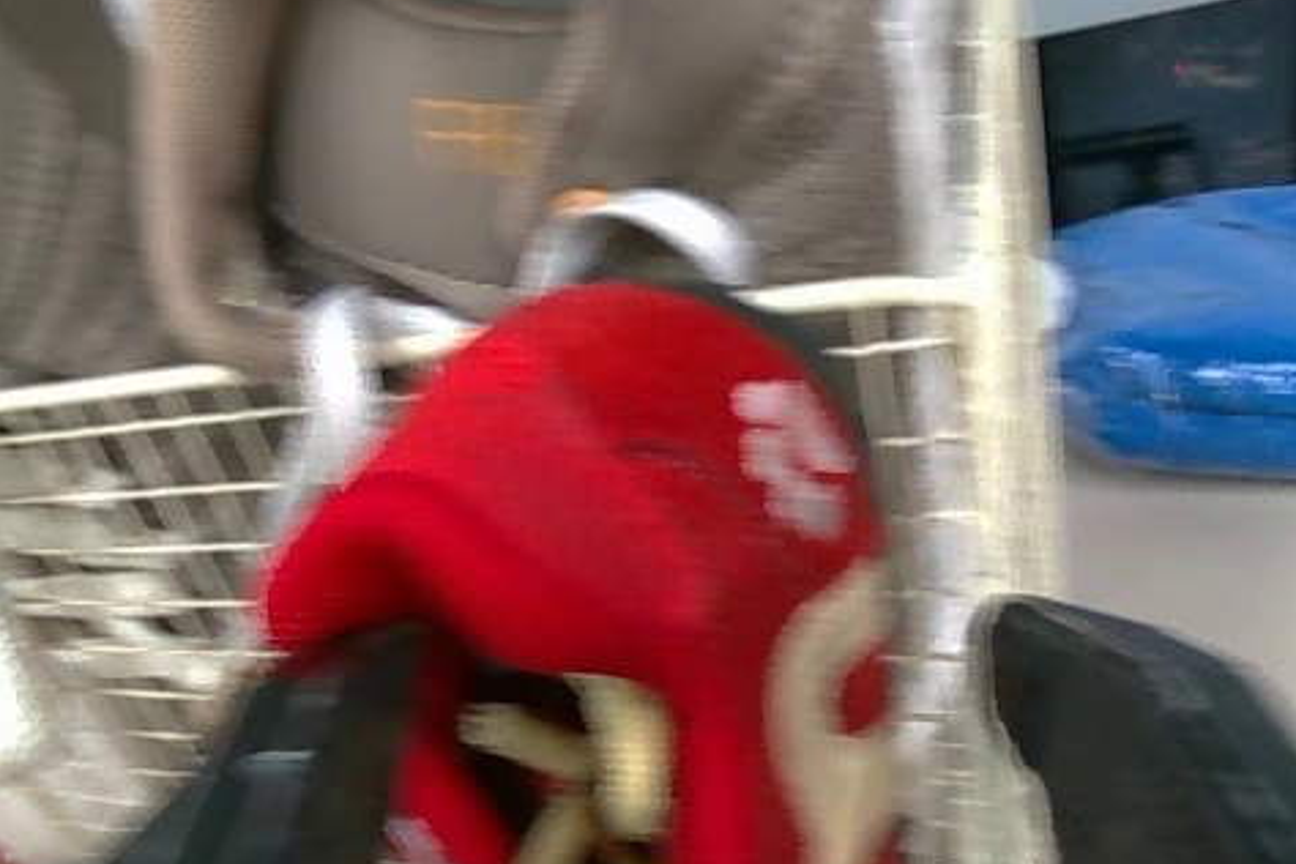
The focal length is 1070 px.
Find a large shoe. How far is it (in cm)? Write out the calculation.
Pixel: (403, 61)
Edge pixels: (143, 121), (892, 121)
Span in the image = 892 - 143 = 749 px
True span ≈ 9.3 cm
Depth = focal length · true span / span in the image = 1070 · 9.3 / 749 = 13.3 cm
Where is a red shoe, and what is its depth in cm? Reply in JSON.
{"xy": [622, 498], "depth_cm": 9.3}
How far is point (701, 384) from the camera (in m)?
0.109
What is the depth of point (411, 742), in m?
0.106
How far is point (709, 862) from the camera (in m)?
0.097
